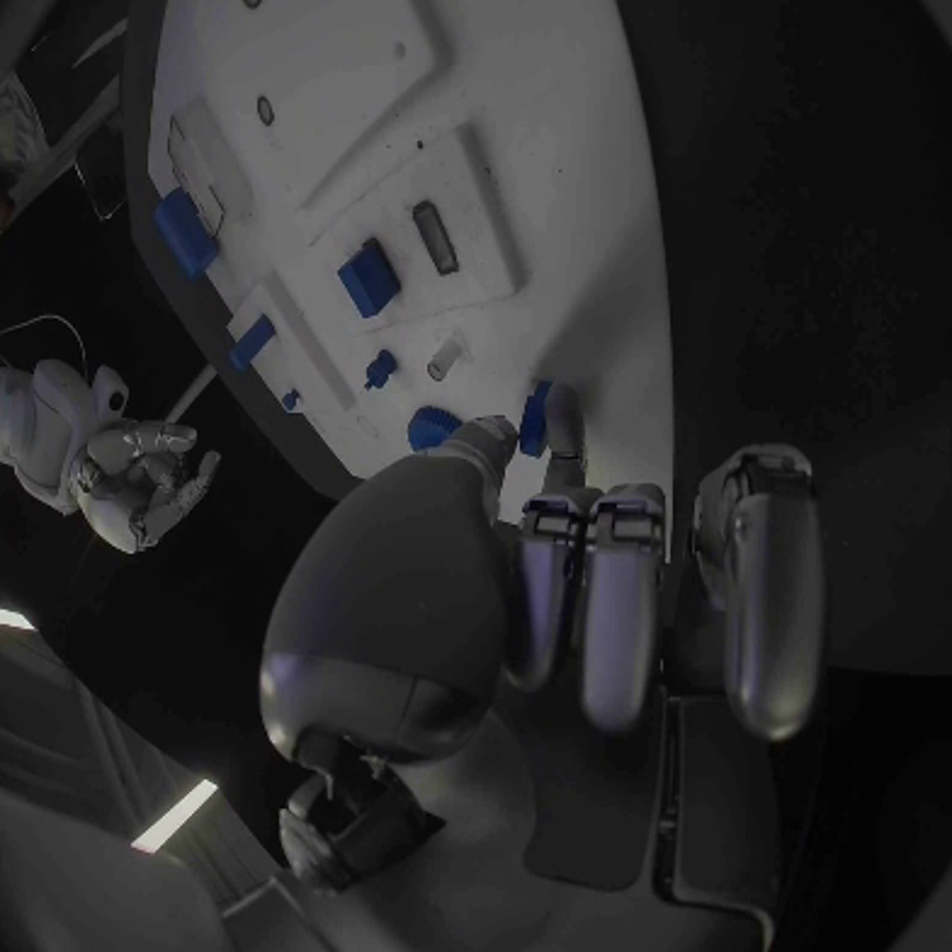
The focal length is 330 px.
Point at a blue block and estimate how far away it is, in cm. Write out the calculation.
Position in the image: (367, 273)
Edges: (356, 256), (384, 304)
Span in the image = √((384 - 356)² + (304 - 256)²) = 56 px
Real span ≈ 2.0 cm
Depth = focal length · real span / span in the image = 330 · 2.0 / 56 = 11.8 cm
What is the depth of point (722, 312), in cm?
9.8
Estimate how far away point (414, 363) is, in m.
0.18
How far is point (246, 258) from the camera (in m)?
0.20
